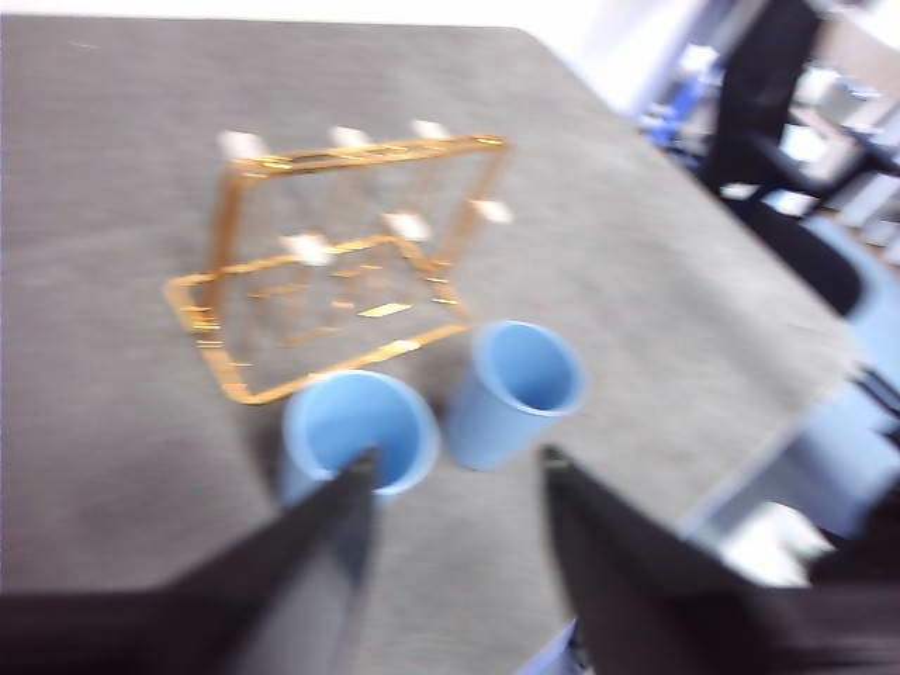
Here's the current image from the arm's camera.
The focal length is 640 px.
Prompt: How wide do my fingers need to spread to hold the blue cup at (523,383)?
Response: Probably around 3.0 inches.

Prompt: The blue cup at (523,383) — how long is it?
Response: I'd guess 4.8 inches.

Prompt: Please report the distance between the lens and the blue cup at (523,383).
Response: Looks like 19.9 inches.

